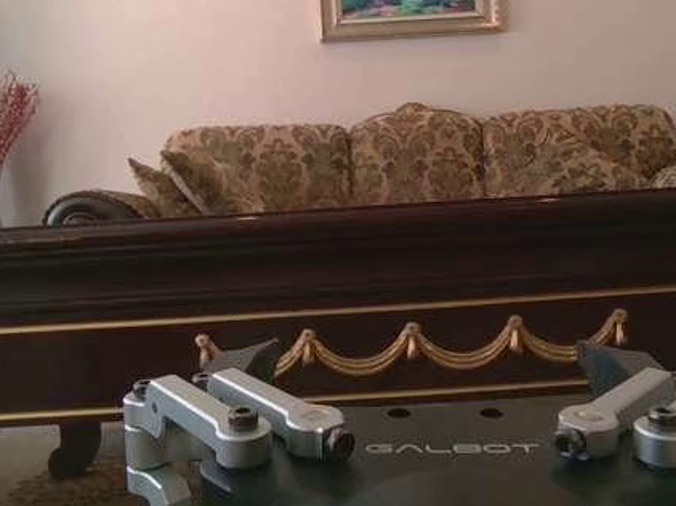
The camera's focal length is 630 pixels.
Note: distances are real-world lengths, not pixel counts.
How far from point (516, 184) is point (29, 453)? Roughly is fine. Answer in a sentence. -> The straight-line distance between point (29, 453) and point (516, 184) is 1.6 metres.
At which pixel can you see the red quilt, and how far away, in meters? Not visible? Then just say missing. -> missing
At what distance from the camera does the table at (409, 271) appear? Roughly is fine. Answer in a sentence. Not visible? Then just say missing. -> Measured from the camera, the table at (409, 271) is 0.6 metres away.
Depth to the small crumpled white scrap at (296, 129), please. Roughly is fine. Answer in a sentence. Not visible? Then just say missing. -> missing
